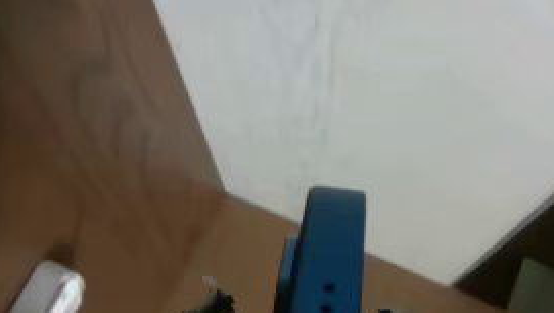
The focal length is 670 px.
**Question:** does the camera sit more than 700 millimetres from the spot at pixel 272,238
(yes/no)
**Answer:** yes

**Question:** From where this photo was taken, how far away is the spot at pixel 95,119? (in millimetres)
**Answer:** 537 millimetres

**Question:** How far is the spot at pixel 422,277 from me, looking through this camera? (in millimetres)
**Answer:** 929 millimetres

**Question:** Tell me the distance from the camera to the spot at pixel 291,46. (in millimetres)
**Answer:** 505 millimetres

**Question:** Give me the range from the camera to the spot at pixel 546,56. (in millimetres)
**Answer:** 371 millimetres

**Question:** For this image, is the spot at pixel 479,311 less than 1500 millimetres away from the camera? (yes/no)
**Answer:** yes

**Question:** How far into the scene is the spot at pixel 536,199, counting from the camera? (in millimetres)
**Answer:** 544 millimetres

